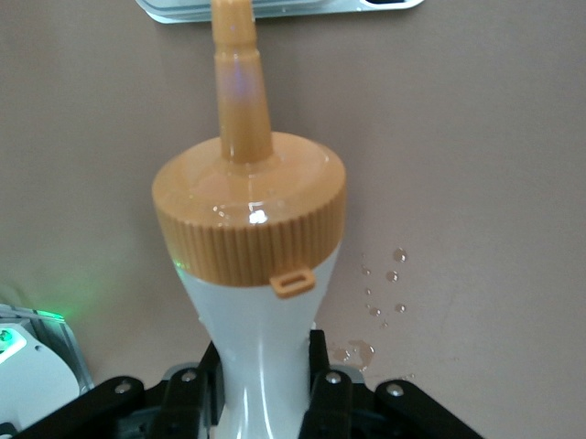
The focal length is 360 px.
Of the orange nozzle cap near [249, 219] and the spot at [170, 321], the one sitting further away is the spot at [170, 321].
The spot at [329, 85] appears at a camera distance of 27.1 centimeters.
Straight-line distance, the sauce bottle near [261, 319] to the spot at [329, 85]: 21.7 centimeters.
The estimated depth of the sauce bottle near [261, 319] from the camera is 10.3 centimeters.
